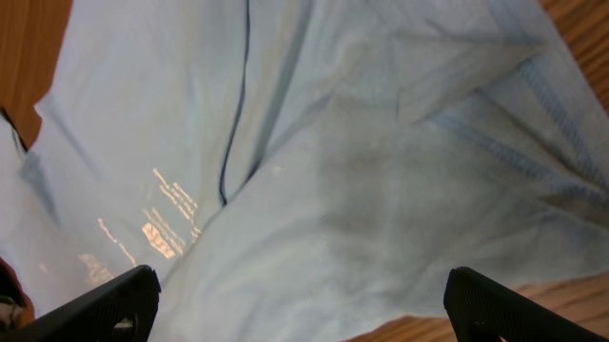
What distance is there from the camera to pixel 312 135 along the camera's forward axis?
19.0 centimetres

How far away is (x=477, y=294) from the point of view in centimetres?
7.9

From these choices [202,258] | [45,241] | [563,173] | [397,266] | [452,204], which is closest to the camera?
[563,173]

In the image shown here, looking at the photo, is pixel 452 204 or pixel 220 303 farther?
pixel 220 303

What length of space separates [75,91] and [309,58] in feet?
0.75

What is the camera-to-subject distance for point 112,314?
0.240 feet

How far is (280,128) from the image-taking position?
0.20 metres

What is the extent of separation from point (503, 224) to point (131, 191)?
0.29 m

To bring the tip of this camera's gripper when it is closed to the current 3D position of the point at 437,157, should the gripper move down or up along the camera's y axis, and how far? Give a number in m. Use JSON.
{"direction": "up", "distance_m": 0.042}

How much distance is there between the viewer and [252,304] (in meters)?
0.26

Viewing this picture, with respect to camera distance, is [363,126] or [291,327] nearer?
[363,126]

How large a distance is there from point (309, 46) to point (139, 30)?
134 millimetres

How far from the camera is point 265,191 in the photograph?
0.22 metres

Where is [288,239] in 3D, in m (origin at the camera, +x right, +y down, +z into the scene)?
(-0.009, 0.051, 0.224)

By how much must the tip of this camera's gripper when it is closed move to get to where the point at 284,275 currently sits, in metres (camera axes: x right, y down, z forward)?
(-0.013, 0.046, 0.142)

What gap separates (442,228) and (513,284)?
1.87 inches

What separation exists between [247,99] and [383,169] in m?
0.10

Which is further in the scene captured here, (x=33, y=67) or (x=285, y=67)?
(x=33, y=67)

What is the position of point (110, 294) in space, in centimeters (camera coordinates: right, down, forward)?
(-4.5, 2.9, 7.2)

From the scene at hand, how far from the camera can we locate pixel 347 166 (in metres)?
0.19

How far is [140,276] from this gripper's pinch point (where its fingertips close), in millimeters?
46

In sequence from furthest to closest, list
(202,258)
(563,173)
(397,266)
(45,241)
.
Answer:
1. (45,241)
2. (202,258)
3. (397,266)
4. (563,173)

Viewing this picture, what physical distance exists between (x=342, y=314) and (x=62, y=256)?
37.3 cm

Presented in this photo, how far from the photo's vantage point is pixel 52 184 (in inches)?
13.42

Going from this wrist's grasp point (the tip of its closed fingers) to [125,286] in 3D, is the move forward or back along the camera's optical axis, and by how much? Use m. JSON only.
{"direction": "back", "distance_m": 0.017}

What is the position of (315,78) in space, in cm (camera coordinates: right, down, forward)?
(0.8, -5.3, 17.7)

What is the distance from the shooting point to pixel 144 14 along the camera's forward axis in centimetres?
21.3
